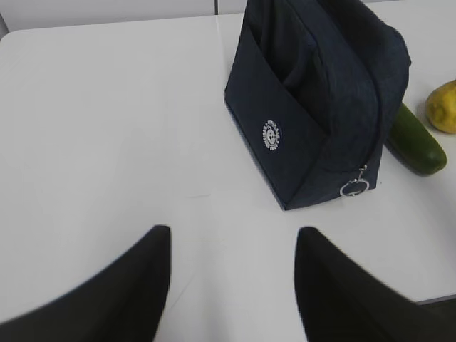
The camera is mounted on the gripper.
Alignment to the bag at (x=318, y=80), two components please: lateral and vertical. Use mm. 70 right; 33 up
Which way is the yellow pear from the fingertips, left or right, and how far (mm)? 269 right
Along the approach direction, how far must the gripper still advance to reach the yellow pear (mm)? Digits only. 354
